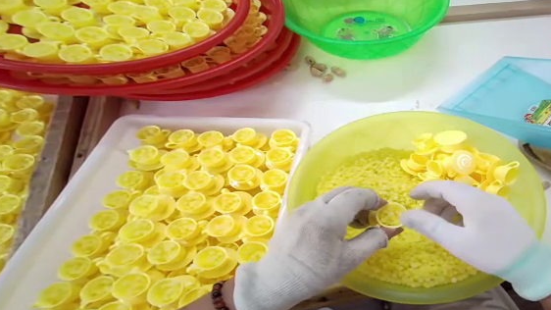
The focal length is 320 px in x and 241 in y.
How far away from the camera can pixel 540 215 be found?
27.2 cm

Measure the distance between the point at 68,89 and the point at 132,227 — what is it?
0.842ft

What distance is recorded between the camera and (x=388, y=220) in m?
0.287

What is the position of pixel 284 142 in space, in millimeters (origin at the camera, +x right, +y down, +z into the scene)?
(13, -22, 460)

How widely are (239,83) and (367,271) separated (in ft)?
1.371

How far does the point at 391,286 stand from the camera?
0.967 ft

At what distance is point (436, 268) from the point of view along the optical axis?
0.298 metres

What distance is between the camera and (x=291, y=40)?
1.810ft

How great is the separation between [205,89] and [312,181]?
0.264 m

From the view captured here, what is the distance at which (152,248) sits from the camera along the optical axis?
1.340 ft

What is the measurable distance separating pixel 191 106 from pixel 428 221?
46.7 centimetres

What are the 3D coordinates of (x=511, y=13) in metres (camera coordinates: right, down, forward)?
(0.456, -0.388, 0.534)

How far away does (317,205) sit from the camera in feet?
0.874

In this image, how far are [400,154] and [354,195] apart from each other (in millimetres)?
193

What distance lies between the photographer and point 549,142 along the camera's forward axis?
373 millimetres

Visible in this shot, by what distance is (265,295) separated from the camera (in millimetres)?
249

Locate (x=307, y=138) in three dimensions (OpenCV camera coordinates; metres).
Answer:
(0.041, -0.029, 0.441)
